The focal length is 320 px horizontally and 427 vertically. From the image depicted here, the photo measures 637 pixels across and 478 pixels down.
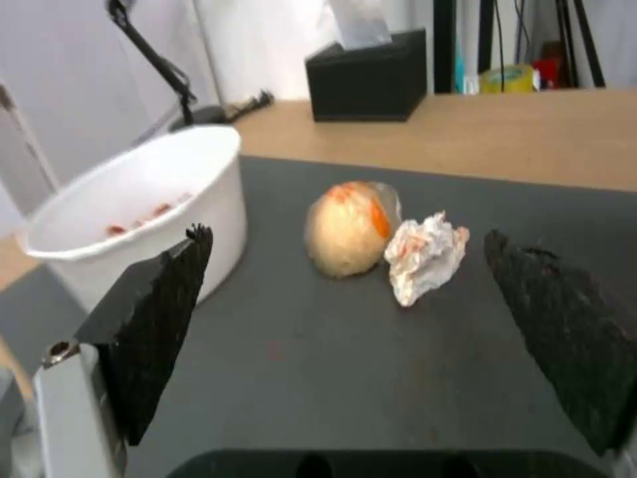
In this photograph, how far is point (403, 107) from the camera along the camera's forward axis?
0.561 metres

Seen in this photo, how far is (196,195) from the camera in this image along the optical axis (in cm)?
28.9

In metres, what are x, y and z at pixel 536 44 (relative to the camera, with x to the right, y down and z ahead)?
(1.494, -1.009, 2.198)

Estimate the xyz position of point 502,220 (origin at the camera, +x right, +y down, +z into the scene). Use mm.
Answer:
(190, -15, 333)

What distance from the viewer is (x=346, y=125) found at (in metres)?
0.623

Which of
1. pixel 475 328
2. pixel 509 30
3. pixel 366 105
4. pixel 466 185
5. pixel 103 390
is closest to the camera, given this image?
pixel 103 390

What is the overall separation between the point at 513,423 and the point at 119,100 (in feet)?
4.050

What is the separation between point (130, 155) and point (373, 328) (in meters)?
0.362

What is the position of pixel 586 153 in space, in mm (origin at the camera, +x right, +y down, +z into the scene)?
(331, -81, 396)

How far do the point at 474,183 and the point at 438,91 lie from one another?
1.467ft

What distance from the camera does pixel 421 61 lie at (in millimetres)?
598

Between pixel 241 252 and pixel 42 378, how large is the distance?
31.9cm

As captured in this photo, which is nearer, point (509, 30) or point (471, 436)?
point (471, 436)

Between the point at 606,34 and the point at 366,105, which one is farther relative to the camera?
the point at 606,34

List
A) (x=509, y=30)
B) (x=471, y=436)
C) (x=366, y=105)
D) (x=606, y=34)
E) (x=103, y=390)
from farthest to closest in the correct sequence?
1. (x=606, y=34)
2. (x=509, y=30)
3. (x=366, y=105)
4. (x=471, y=436)
5. (x=103, y=390)

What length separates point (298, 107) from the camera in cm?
77.6

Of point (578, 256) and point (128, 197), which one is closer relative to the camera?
point (578, 256)

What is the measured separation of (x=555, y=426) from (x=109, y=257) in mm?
339

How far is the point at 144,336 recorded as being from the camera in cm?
8.1

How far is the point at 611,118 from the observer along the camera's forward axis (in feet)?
1.444

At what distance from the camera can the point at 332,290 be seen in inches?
12.63

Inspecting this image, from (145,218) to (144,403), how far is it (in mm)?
409

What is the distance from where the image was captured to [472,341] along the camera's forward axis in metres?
0.253
